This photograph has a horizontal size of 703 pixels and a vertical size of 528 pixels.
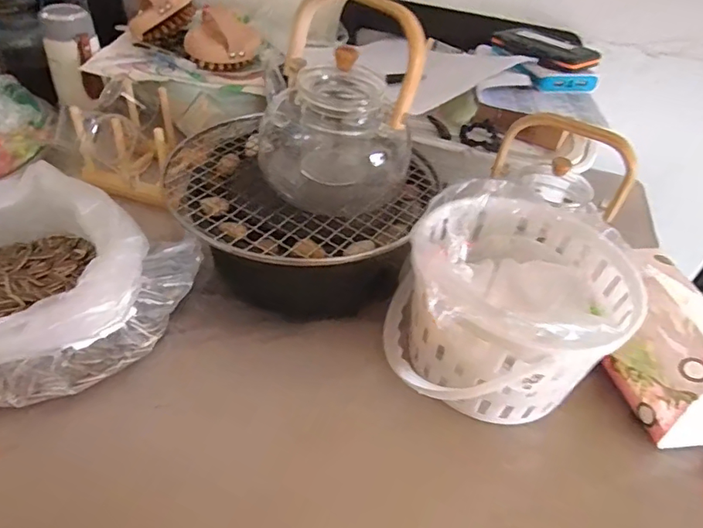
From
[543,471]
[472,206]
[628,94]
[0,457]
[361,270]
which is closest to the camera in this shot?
[0,457]

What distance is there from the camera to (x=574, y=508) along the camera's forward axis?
1.213ft

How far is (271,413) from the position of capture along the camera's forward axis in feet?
1.295

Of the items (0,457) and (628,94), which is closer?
(0,457)

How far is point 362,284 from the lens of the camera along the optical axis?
48.8cm

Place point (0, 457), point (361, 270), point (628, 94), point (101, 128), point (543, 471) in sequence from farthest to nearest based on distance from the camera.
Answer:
point (628, 94) → point (101, 128) → point (361, 270) → point (543, 471) → point (0, 457)

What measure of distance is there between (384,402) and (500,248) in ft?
0.602

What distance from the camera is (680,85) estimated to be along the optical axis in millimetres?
779

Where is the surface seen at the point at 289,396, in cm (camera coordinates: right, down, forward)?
(-5.2, 11.1, 41.0)

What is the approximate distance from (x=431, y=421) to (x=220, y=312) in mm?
226

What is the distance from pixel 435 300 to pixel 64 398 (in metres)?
0.295

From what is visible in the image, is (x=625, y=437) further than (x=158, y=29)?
No

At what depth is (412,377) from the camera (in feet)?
1.333

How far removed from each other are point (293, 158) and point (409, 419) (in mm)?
253

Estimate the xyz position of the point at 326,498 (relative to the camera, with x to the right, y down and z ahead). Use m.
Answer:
(-0.018, 0.173, 0.361)

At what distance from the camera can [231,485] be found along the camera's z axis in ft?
1.159

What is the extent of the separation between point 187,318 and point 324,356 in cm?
13.8

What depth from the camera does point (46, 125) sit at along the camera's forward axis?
24.77 inches

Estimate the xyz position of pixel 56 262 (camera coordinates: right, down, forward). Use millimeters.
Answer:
(-277, -1, 458)

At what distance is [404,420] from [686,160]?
68.9cm

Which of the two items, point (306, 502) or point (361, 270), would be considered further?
point (361, 270)

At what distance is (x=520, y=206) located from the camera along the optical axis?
1.431 ft

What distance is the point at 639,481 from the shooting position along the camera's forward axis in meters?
0.386
